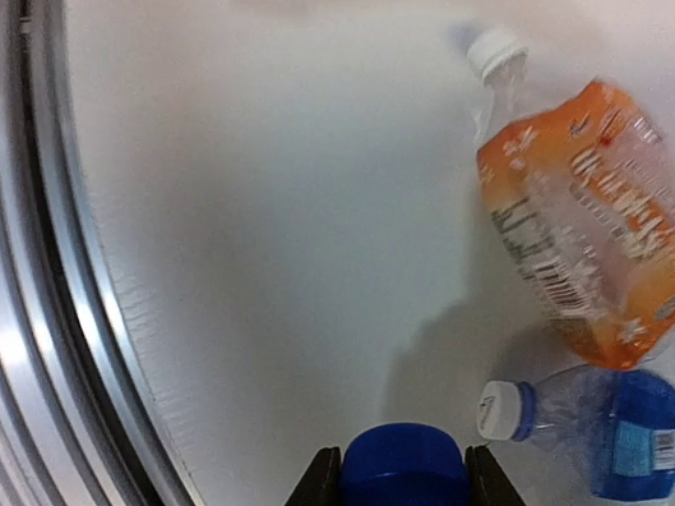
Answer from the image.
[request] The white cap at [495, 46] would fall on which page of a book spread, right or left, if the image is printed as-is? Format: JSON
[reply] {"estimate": "right"}
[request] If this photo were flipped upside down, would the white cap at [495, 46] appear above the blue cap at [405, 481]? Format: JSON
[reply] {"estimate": "no"}
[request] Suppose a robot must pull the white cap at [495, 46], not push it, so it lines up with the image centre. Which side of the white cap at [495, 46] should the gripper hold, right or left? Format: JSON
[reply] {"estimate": "left"}
